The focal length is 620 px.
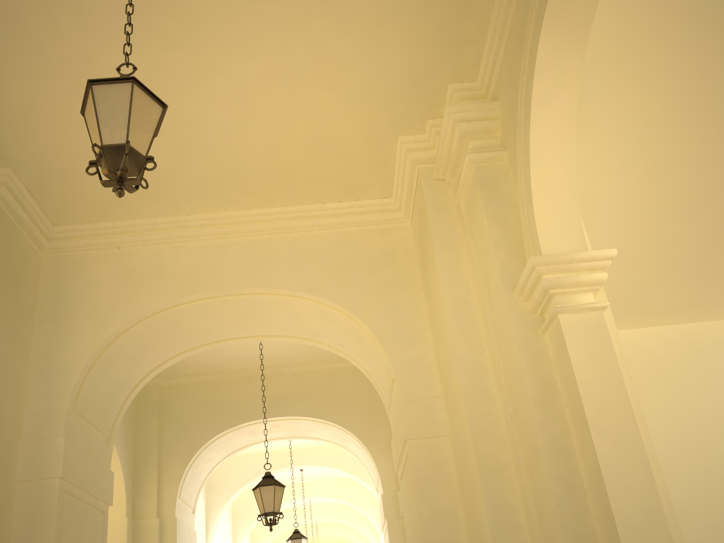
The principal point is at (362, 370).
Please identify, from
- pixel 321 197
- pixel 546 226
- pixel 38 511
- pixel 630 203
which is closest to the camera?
pixel 546 226

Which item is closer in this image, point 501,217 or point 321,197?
point 501,217

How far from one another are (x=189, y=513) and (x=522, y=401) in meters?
8.31

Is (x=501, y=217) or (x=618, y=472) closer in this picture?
(x=618, y=472)

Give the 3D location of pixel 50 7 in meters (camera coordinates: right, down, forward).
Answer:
(-2.49, -2.91, 4.96)

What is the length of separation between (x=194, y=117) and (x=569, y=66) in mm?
3547

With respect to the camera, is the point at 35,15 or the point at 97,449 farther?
the point at 97,449

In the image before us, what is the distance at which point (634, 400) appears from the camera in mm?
4861

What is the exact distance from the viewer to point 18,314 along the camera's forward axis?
6.69 metres

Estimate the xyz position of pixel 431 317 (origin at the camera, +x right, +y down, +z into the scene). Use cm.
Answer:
(78, -59, 690)

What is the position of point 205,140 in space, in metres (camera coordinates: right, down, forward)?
(-1.62, -2.38, 6.41)

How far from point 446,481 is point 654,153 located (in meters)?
4.80

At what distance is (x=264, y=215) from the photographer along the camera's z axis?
750cm

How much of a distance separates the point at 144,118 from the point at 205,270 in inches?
154

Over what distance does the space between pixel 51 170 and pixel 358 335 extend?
3777 millimetres

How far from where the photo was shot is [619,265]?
9903mm

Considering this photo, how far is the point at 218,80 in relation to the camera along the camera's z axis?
18.9 feet

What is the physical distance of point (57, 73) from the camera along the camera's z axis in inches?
217

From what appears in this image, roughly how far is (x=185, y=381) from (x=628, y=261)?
26.2 feet

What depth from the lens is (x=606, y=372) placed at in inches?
180

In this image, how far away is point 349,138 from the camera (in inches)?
261

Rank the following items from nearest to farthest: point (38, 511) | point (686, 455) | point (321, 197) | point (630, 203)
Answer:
point (38, 511), point (321, 197), point (630, 203), point (686, 455)

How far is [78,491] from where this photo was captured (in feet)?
22.3
